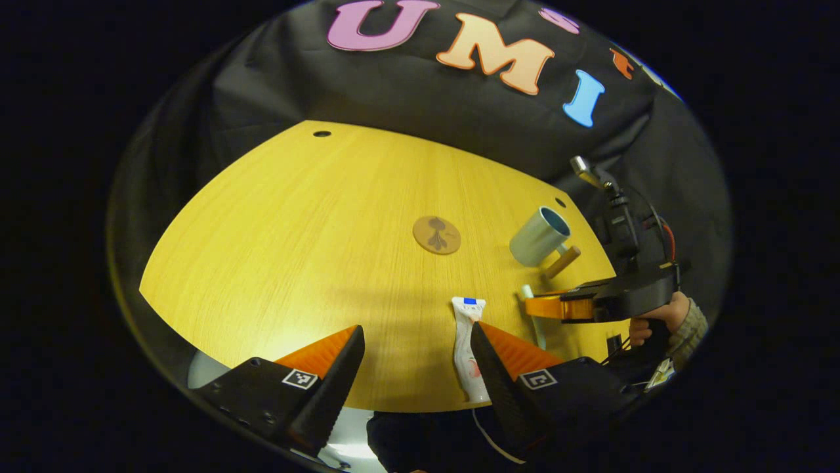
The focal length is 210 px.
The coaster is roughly 8.5 centimeters across.
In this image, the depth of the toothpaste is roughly 24.0 centimeters.
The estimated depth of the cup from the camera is 29.7 centimeters.
